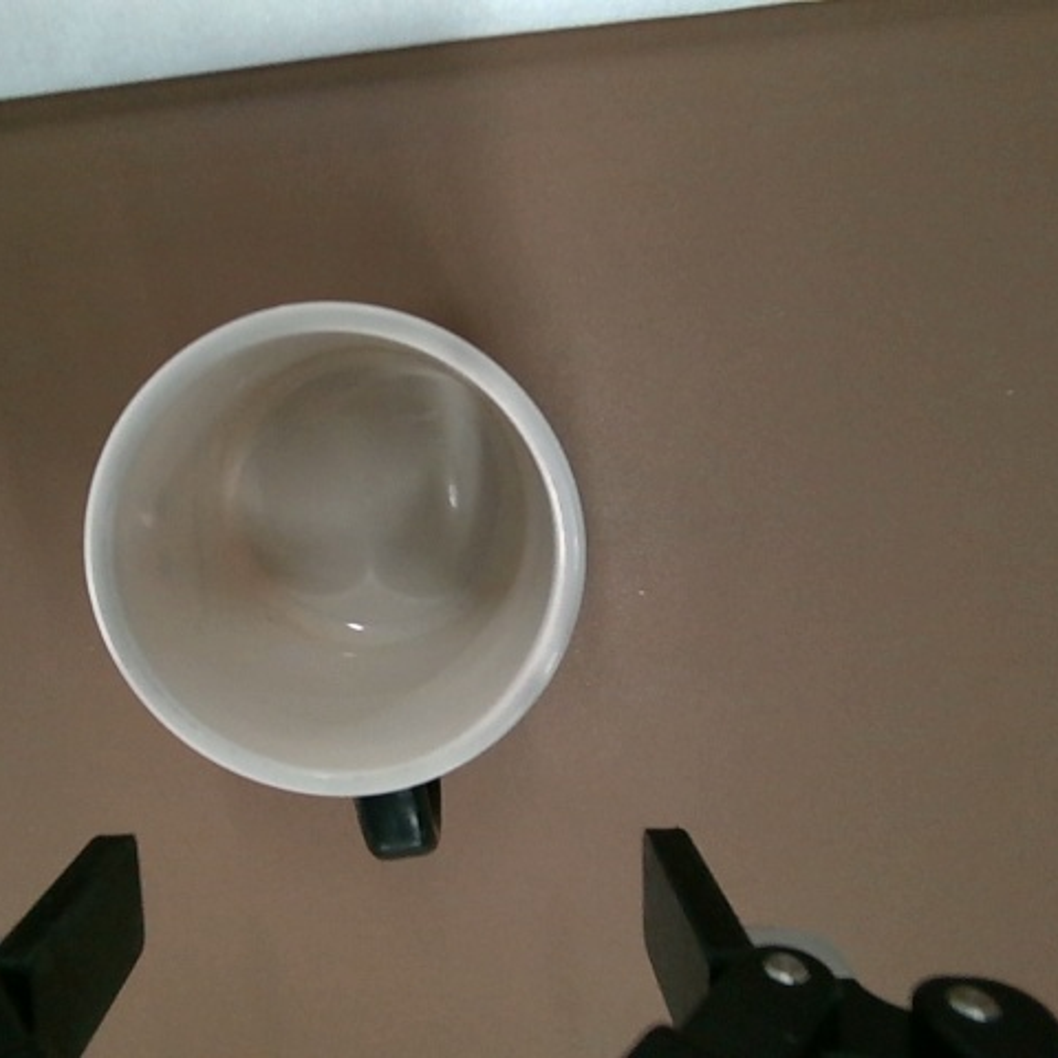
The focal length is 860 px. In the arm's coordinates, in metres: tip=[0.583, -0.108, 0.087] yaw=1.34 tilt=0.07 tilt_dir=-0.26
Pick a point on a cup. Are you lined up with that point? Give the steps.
Cup: pixel (336, 549)
Going straight down, the gripper lands at: (400, 783)
Offset right in the image ≈ -0.021 m
Offset up in the image ≈ 0.039 m
Image right, in the arm's axes = (cos(yaw), sin(yaw)) = (cos(1.34), sin(1.34)) = (0.229, 0.973)
Image up, in the arm's axes = (-sin(yaw), cos(yaw)) = (-0.973, 0.229)
Move = offset right · image right + offset up · image up = -0.021 · (0.229, 0.973) + 0.039 · (-0.973, 0.229) = (-0.043, -0.012) m
New position = tip + move = (0.583, -0.108) + (-0.043, -0.012) = (0.540, -0.120) m
Distance to move = √((-0.043)² + (-0.012)²) = 0.045 m
Lined up (within 0.02 m)? 0.045 ≥ 0.02, so no
